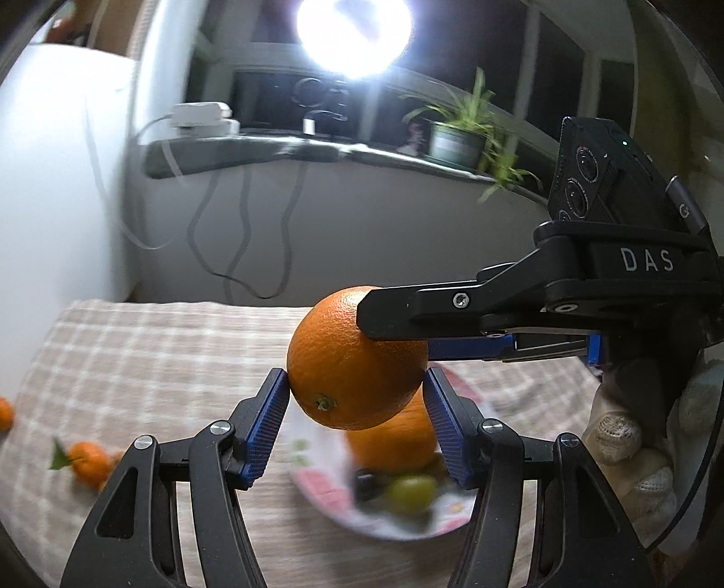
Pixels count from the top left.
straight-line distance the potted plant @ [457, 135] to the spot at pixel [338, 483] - 73.1 centimetres.
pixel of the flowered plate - [407, 529]
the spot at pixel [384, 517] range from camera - 14.0 centimetres.
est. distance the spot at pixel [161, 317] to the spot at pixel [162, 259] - 32.9 centimetres.
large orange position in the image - [353, 375]
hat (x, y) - Not visible.
